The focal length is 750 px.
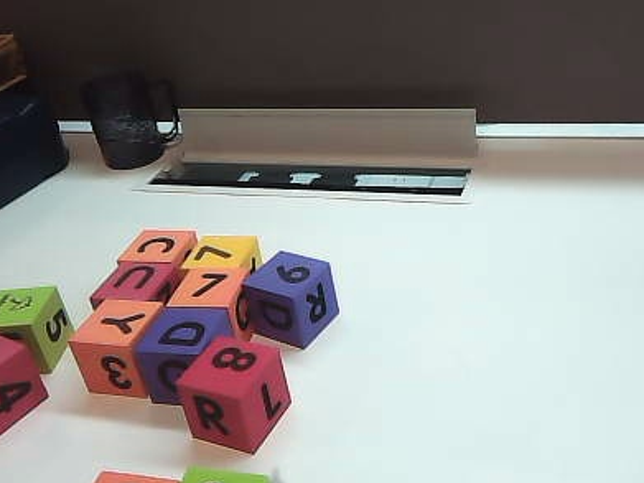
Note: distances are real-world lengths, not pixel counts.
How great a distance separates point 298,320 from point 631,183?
368 millimetres

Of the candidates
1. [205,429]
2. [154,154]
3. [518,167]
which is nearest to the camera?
[205,429]

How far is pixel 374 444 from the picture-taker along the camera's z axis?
1.596ft

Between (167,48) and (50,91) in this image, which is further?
(50,91)

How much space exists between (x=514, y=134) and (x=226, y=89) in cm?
35.1

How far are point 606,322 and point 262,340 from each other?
26.3 centimetres

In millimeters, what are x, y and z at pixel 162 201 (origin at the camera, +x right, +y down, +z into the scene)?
(-176, -44, 837)

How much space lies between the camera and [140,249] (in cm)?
64.9

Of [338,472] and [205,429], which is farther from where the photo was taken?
[205,429]

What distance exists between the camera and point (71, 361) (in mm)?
613

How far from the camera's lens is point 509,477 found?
1.465 feet

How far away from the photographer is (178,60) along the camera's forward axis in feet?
3.023

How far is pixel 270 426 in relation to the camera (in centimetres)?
50.9

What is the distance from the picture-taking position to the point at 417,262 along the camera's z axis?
65.6cm

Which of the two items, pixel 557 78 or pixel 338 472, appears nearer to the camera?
pixel 338 472

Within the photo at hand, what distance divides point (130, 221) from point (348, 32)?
314 mm

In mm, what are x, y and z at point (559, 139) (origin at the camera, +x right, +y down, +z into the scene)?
(263, -114, 818)

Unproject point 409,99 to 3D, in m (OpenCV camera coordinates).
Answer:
(0.100, -0.162, 0.850)

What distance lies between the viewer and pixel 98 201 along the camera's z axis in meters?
0.861

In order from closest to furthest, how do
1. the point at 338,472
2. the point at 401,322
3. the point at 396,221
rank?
the point at 338,472
the point at 401,322
the point at 396,221

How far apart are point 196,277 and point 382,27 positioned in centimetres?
37.6

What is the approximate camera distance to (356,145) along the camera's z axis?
858 millimetres

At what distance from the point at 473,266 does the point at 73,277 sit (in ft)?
1.233
